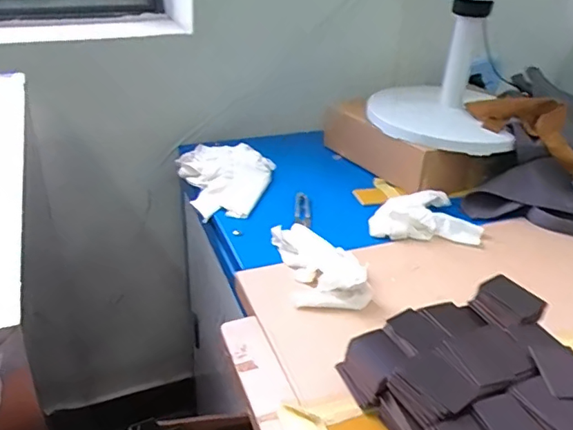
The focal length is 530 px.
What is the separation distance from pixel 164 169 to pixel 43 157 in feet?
0.715

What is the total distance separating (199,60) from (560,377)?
2.956 feet

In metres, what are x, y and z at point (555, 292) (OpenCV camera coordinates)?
(0.337, 0.097, 0.668)

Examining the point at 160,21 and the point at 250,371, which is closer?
the point at 250,371

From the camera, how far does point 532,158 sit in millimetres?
844

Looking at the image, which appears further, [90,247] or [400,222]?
[90,247]

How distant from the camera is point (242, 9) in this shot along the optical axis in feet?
3.653

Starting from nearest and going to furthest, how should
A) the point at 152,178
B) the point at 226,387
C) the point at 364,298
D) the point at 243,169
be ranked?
1. the point at 364,298
2. the point at 243,169
3. the point at 152,178
4. the point at 226,387

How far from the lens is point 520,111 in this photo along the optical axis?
86.3 centimetres

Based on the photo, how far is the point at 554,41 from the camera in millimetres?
1323

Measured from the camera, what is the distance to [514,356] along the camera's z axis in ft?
1.498

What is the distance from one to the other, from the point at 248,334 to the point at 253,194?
1.113ft

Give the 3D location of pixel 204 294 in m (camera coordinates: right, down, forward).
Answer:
(-0.186, 0.181, 1.186)

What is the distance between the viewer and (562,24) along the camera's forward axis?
51.17 inches

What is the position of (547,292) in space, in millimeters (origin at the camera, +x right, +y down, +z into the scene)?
(327, 97, 667)

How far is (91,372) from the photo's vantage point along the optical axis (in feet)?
3.965

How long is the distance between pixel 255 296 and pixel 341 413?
0.686 feet

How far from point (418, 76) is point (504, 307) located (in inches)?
33.24

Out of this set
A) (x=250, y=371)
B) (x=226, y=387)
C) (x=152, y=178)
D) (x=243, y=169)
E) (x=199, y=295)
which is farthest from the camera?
(x=226, y=387)

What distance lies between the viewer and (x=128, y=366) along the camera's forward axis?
1246 millimetres

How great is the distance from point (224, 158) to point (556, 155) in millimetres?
526

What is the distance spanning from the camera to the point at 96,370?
1.213m
